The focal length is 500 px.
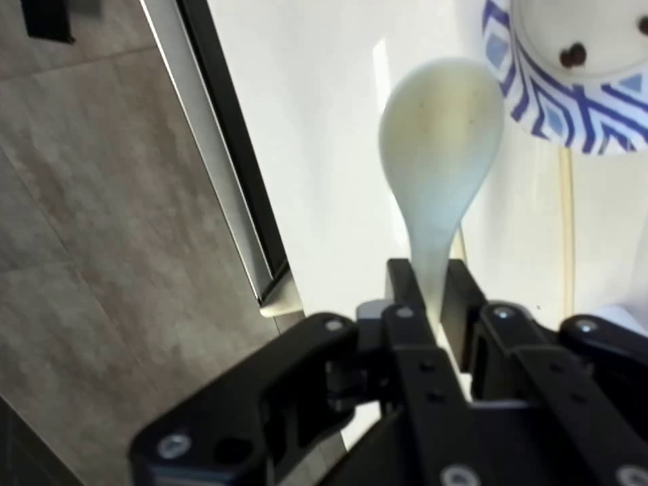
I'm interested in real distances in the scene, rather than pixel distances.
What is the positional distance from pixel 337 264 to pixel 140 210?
3.513ft

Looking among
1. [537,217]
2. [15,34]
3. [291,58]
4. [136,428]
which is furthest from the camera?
[136,428]

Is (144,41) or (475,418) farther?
(144,41)

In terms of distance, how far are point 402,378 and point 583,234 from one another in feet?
0.917

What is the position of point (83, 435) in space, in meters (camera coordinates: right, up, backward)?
(-0.865, -0.692, -1.798)

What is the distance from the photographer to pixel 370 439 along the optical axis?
3.46 inches

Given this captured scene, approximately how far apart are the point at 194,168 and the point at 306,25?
3.390 feet

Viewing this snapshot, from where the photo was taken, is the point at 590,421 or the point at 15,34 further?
the point at 15,34

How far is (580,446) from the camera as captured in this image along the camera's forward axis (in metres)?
0.074

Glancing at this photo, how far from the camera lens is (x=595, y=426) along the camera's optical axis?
79 mm

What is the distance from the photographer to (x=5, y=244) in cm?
129.6

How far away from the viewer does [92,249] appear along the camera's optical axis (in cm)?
132.7

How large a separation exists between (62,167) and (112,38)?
1.116 ft

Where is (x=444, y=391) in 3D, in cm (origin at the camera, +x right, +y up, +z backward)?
(2.2, -2.7, -9.0)

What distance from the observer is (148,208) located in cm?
126.8

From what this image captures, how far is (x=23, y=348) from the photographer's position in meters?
1.520

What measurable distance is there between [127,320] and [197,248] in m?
0.352

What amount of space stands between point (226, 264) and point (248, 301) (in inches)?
5.97

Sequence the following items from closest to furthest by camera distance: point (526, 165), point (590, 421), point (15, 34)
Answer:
point (590, 421) < point (526, 165) < point (15, 34)

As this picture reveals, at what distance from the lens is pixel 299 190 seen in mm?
282

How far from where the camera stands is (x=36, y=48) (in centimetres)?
102.7

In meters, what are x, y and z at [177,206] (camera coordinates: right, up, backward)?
(-0.373, 0.092, -1.273)

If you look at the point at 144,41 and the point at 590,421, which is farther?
the point at 144,41
